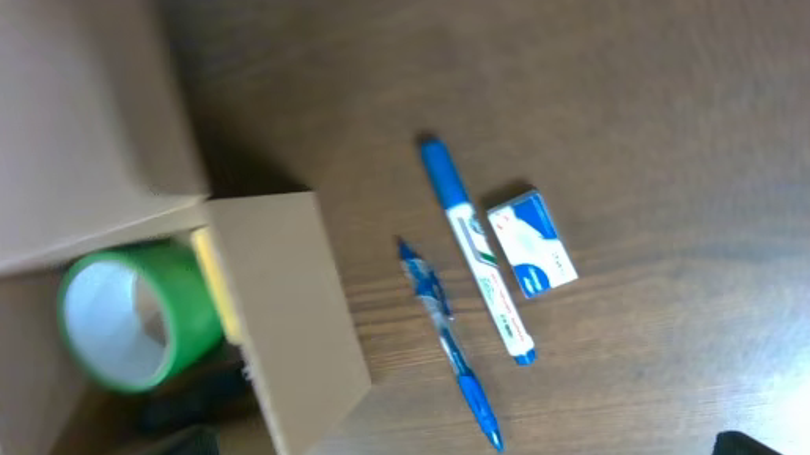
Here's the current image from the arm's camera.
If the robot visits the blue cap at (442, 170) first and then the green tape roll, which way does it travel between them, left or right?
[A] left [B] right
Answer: [A] left
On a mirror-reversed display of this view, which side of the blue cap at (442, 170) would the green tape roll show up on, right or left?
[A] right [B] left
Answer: [A] right
